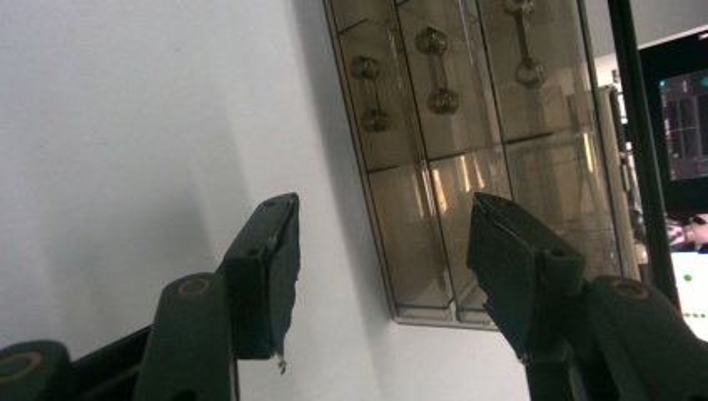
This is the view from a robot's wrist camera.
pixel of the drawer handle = (371, 92)
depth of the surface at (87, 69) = 9.8 cm
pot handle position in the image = Can't see any pot handle
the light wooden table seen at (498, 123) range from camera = Light wooden table not found
